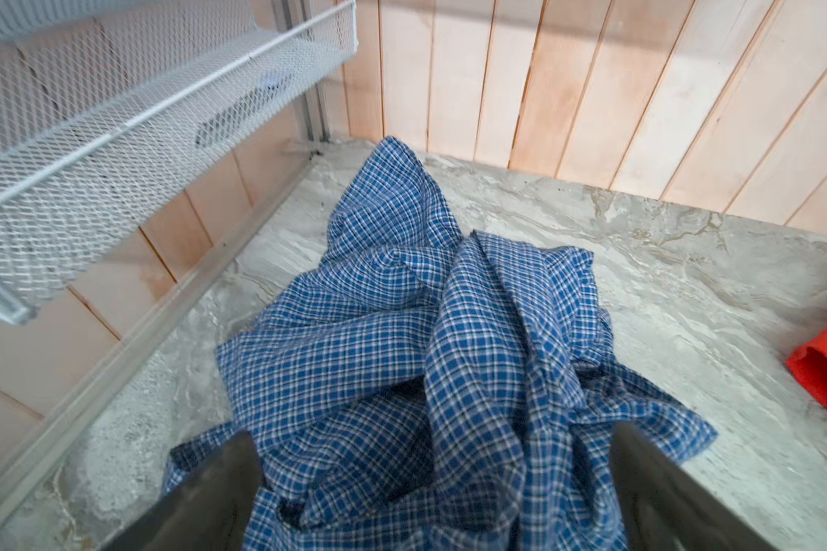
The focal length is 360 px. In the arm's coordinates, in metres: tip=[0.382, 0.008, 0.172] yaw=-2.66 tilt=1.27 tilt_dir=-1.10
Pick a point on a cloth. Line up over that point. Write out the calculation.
Cloth: pixel (430, 386)
Going straight down, the gripper lands at: (421, 536)
Error right in the picture ≈ 0.002 m
Error up in the picture ≈ 0.043 m
Picture right, in the arm's axes = (cos(yaw), sin(yaw)) = (cos(-2.66), sin(-2.66)) = (-0.886, -0.463)
Picture up, in the arm's axes = (-sin(yaw), cos(yaw)) = (0.463, -0.886)
Move = error right * picture right + error up * picture up = 0.002 * (-0.886, -0.463) + 0.043 * (0.463, -0.886) = (0.018, -0.039) m
Goal = tip + move = (0.382, 0.008) + (0.018, -0.039) = (0.400, -0.031) m
Distance to move = sqrt(0.018^2 + (-0.039)^2) = 0.043 m
Lined up already (within 0.02 m)? 0.043 >= 0.02, so no
